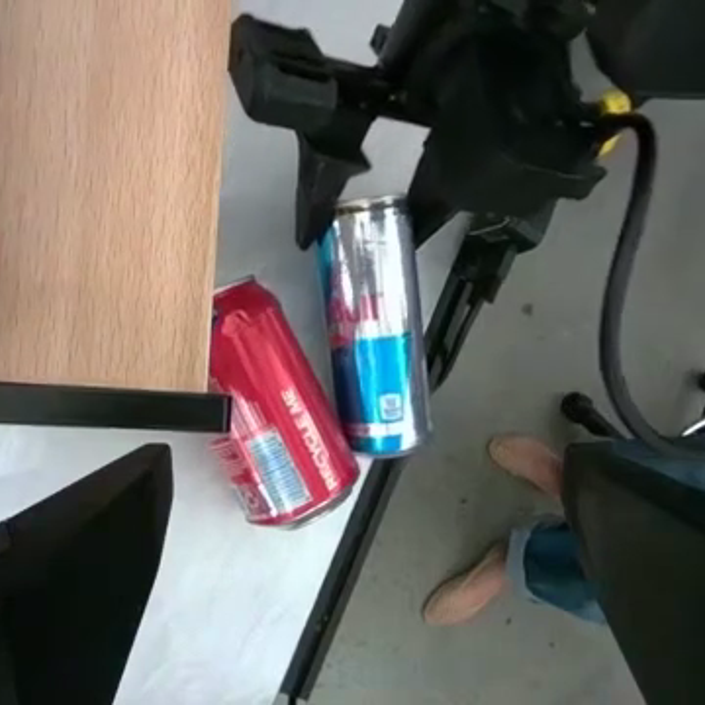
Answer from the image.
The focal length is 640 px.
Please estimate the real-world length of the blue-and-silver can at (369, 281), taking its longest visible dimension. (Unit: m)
0.128 meters.
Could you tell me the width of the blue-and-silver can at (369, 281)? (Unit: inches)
1.9 inches.
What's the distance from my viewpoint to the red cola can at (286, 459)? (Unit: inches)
12.2 inches.
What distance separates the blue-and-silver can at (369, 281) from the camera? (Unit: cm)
31.6 centimeters.
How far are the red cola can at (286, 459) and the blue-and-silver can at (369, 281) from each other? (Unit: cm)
9.7 centimeters.
